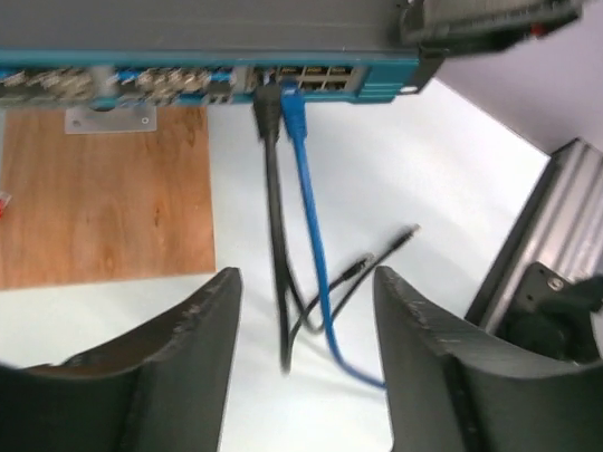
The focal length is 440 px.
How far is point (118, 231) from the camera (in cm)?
46.5
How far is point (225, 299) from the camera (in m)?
0.128
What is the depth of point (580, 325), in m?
0.382
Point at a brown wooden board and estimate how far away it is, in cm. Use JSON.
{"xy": [109, 207], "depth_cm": 47.1}
